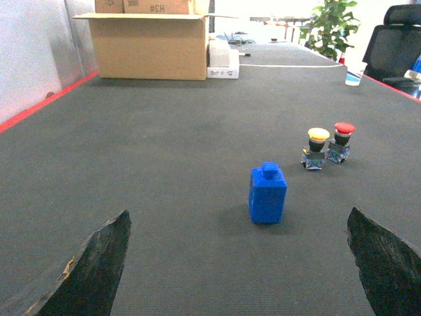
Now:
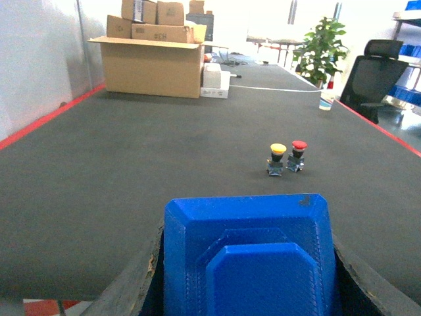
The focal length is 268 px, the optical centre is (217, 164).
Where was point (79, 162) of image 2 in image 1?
[63, 164]
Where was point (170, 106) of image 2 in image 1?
[173, 91]
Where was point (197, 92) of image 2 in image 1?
[204, 73]
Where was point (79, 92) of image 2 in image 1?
[69, 80]
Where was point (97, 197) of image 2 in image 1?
[83, 213]
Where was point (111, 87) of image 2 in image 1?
[105, 72]
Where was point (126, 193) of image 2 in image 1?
[122, 205]
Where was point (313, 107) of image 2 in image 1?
[339, 83]
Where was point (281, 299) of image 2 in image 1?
out of view
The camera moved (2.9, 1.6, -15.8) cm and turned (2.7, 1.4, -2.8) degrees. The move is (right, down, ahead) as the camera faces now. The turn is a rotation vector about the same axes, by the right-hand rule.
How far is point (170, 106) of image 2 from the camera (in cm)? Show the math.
Match in image 1: (173, 91)
Lens distortion: small
With the camera's turn undone = (173, 91) rotated by (-2.7, -1.4, 2.8) degrees = (170, 102)
Shift in y = 102 - 106 = -4 px, too small to triangulate
Depth by eye ≈ 117.0 cm
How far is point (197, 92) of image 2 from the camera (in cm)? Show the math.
Match in image 1: (204, 73)
Lens distortion: small
With the camera's turn undone = (204, 73) rotated by (-2.7, -1.4, 2.8) degrees = (202, 86)
Shift in y = 86 - 92 = -6 px, too small to triangulate
Depth by eye ≈ 129.8 cm
